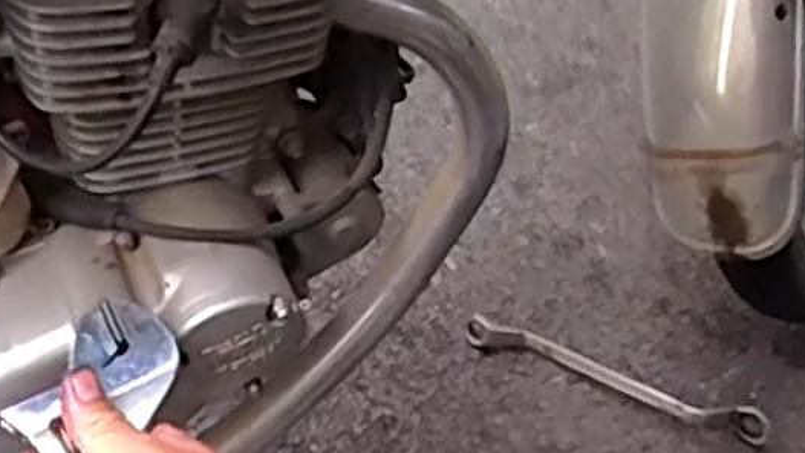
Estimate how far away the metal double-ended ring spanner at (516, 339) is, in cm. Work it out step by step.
Edges: (466, 325), (769, 434)
Physical span ≈ 31.3 cm
Span in the image = √((769 − 466)² + (434 − 325)²) = 322 px
Focal length ≈ 1010 px
Distance = focal length × physical span ÷ span in the image = 1010 × 31.3 ÷ 322 = 98.2 cm
